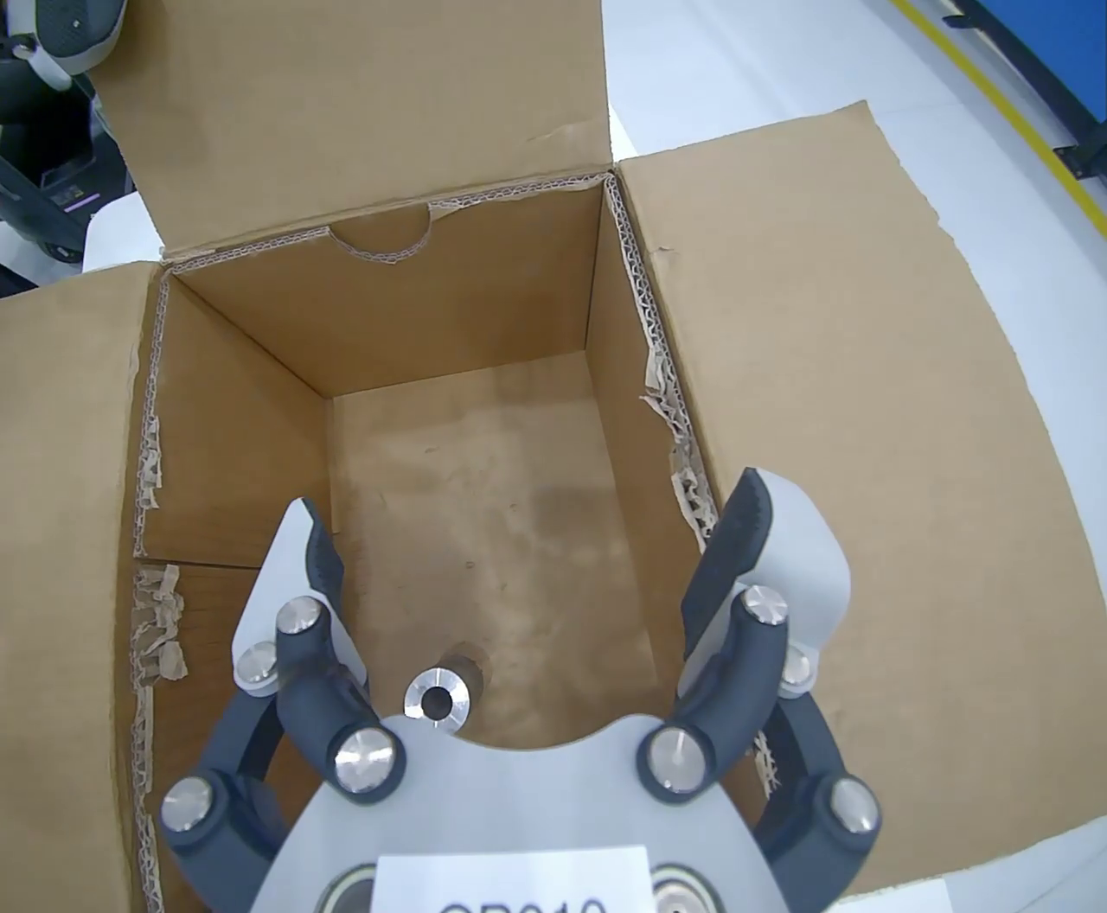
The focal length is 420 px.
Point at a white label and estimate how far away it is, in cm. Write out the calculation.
Position in the image: (510, 883)
Endpoints: (375, 878), (651, 878)
Size in pixels = 651 − 375 = 276 px
Real size ≈ 3.4 cm
Distance from the camera = focal length × real size / size in pixels = 420 × 3.4 / 276 = 5.2 cm
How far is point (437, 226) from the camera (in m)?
0.20
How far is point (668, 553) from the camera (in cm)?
20.2
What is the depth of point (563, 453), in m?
0.31
